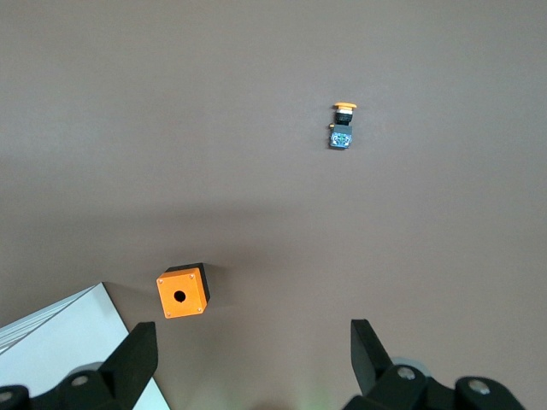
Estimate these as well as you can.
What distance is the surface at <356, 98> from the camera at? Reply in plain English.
From the lens, the surface at <356, 98> is about 59.7 centimeters away.
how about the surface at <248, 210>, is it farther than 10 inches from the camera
yes
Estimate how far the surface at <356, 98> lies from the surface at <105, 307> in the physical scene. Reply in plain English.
A straight line from the surface at <105, 307> to the surface at <356, 98> would be 62.0 centimeters long.
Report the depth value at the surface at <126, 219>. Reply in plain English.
The surface at <126, 219> sits 64.4 centimeters from the camera.
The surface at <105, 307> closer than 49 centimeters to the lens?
no
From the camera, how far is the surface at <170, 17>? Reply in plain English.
The z-distance from the camera to the surface at <170, 17> is 58.2 centimeters.
